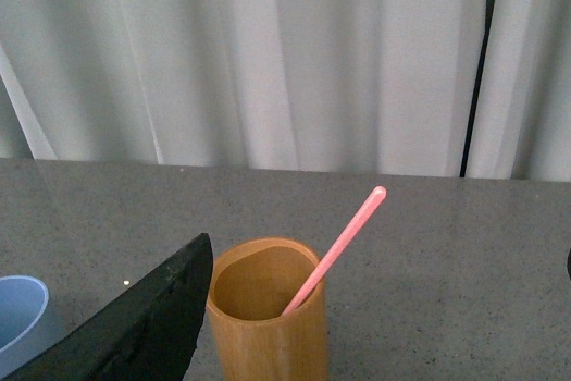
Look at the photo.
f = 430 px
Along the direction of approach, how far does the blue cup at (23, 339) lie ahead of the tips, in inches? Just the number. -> 4.1
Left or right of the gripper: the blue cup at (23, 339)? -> left
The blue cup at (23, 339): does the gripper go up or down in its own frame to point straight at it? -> down
